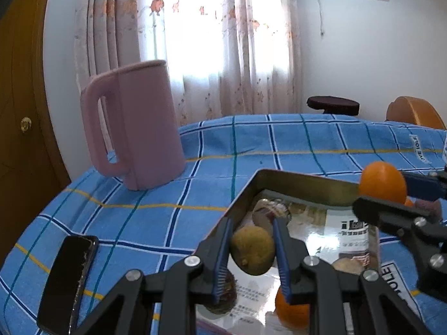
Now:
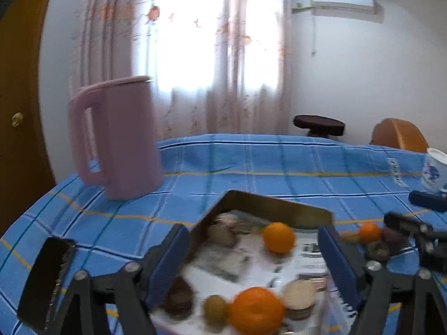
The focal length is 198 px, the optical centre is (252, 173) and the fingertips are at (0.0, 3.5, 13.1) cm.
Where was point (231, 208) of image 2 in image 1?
[262, 188]
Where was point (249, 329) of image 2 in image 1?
[294, 318]
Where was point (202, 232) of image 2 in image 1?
[236, 216]
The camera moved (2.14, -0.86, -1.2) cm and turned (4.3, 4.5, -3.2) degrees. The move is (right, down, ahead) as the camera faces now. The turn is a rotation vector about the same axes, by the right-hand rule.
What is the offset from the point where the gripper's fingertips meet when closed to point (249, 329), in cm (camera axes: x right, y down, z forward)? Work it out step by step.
In image 1: (294, 318)
Lens distortion: too large to triangulate
Depth ≈ 11.7 cm
Right of the camera ≈ -0.2 cm
Down from the camera ≈ 11.9 cm
From the fingertips = (right, down, depth) - fingertips = (-0.2, 11.9, 11.7) - (0.0, 3.5, 13.1) = (-0.2, 8.4, -1.4) cm
Between the fingers? no
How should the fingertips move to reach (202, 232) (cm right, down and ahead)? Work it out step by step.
In image 1: (236, 216)
Lens distortion: too large to triangulate
Depth ≈ 22.1 cm
Right of the camera ≈ -5.8 cm
Down from the camera ≈ 6.9 cm
From the fingertips = (right, down, depth) - fingertips = (-5.8, 6.9, 22.1) - (0.0, 3.5, 13.1) = (-5.8, 3.4, 9.0) cm
Between the fingers? no
